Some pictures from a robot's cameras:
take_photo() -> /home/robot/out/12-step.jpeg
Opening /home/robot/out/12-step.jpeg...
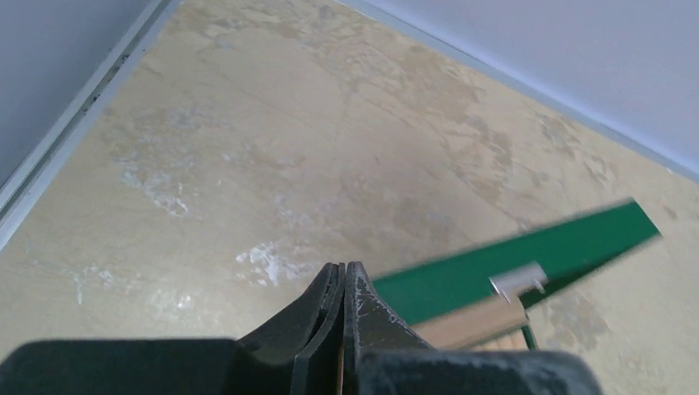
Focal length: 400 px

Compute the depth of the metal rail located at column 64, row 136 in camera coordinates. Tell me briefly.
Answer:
40.4cm, roughly.
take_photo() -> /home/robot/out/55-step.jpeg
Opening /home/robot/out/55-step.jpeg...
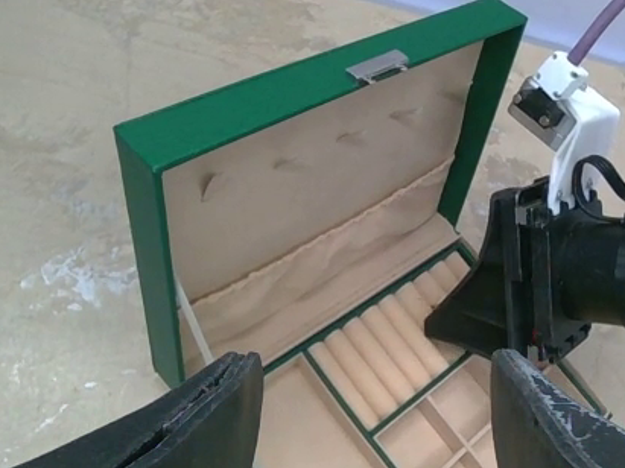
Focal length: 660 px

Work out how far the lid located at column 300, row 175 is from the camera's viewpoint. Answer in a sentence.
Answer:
I'd say 33.6cm.
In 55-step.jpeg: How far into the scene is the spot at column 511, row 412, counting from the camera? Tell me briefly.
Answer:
Maybe 11.5cm.
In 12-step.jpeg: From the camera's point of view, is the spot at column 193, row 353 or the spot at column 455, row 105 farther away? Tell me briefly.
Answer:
The spot at column 455, row 105, I'd say.
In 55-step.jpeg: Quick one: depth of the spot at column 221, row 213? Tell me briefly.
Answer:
Roughly 31.2cm.
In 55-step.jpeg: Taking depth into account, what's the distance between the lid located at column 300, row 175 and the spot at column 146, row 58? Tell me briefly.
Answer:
Just about 28.2cm.
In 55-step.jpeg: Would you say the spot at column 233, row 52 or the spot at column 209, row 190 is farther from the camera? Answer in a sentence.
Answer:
I think the spot at column 233, row 52.
